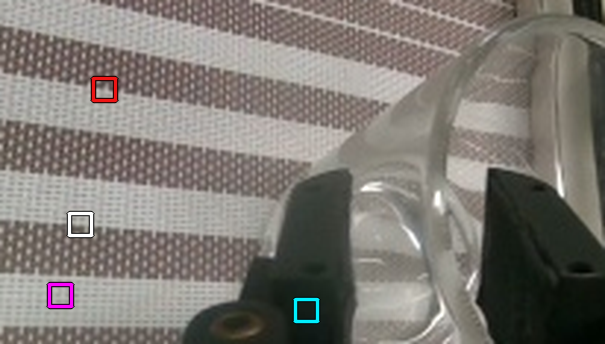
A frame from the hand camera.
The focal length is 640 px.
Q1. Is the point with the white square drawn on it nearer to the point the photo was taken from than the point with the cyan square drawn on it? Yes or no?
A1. No

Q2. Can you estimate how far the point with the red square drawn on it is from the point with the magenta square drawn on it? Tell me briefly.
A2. Best guess: 0.050 metres.

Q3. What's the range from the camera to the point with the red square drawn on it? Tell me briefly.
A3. Estimated at 0.161 metres.

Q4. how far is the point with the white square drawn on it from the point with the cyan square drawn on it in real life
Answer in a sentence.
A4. The distance is about 0.091 metres.

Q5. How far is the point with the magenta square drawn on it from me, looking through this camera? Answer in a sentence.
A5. I'd estimate 0.145 metres.

